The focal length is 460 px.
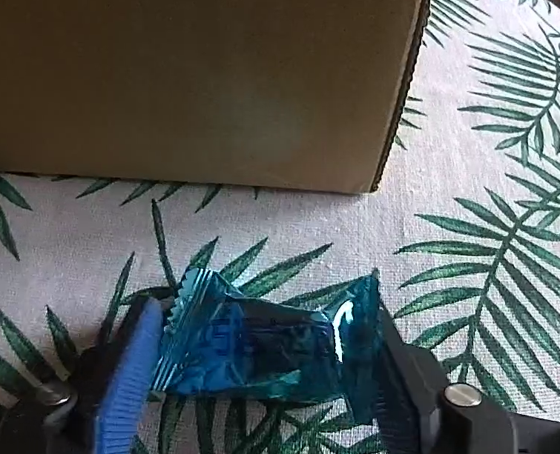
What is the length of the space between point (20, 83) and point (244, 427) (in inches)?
4.58

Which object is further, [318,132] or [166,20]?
[318,132]

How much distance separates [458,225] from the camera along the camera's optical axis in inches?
5.86

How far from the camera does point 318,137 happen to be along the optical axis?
0.132 m

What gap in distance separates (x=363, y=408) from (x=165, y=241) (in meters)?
0.078

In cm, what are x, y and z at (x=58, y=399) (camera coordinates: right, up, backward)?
(-3.9, -3.2, -7.2)

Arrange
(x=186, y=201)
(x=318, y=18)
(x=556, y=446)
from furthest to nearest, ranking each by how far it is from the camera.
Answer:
(x=186, y=201)
(x=318, y=18)
(x=556, y=446)

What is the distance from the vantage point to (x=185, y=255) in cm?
13.9

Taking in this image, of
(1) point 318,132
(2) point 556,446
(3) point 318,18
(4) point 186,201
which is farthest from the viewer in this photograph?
(4) point 186,201

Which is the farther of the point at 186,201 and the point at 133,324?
the point at 186,201

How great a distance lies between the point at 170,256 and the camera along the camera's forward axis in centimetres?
13.8

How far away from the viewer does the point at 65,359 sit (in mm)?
116

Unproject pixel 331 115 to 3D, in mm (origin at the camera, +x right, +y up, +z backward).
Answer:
(15, 31, -124)

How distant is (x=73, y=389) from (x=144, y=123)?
0.082 meters

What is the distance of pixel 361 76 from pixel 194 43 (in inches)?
1.71

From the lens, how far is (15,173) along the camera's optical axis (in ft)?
0.506

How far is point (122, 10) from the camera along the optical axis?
96 mm

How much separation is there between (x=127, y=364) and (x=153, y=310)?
0.84 inches

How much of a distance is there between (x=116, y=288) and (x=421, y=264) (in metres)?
0.094

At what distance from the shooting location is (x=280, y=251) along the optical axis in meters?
0.141

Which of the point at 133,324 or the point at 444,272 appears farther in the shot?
the point at 444,272

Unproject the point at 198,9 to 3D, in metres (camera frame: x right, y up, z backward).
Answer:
(-0.019, 0.051, -0.097)

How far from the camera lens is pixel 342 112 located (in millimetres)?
123
